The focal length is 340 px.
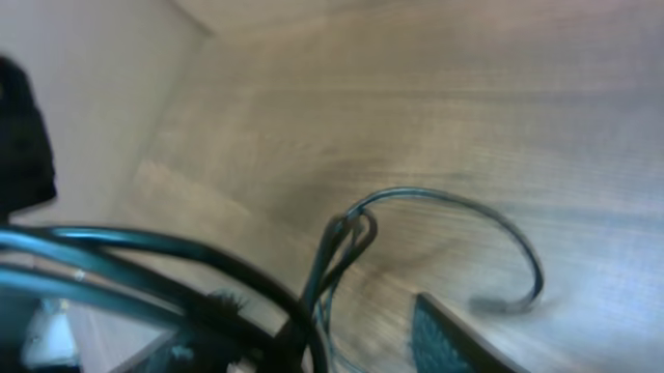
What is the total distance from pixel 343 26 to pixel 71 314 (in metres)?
0.88

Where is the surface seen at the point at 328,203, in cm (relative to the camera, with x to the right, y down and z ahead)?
(-0.1, 2.4, 43.0)

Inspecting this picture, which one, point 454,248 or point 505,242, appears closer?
point 505,242

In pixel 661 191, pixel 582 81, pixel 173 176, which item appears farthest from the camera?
pixel 173 176

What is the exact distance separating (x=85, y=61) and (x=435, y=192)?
0.86 meters

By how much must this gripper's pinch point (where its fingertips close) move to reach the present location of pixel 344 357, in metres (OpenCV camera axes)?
(0.016, 0.140, 0.244)

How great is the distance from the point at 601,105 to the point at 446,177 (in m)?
0.14

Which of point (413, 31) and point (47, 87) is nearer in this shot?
point (413, 31)

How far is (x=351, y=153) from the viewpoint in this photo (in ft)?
1.44

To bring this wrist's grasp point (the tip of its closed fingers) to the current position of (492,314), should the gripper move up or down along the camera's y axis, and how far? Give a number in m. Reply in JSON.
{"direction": "down", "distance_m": 0.072}

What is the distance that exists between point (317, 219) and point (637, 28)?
363mm

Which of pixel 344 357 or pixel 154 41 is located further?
pixel 154 41

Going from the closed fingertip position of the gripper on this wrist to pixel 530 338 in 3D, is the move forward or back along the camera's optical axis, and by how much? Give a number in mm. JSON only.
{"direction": "forward", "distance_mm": 159}

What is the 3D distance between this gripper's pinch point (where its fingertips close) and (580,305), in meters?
0.24

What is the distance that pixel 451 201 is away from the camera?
13.10 inches

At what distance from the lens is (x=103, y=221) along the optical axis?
884 mm

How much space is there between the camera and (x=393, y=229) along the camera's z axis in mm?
360

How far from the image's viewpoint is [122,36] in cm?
82.1

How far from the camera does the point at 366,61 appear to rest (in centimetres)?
49.0

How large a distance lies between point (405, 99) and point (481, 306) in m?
0.25

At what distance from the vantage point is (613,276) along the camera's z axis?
0.24m

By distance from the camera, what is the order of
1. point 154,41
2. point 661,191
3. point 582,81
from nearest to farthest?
point 661,191
point 582,81
point 154,41

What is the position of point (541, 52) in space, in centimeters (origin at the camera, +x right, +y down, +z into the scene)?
(21.4, -13.4, 33.6)

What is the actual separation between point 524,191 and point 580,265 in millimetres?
73

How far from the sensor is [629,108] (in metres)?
0.27

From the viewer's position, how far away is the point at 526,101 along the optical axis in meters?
0.33

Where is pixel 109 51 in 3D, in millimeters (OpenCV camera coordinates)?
(-532, -324, 808)
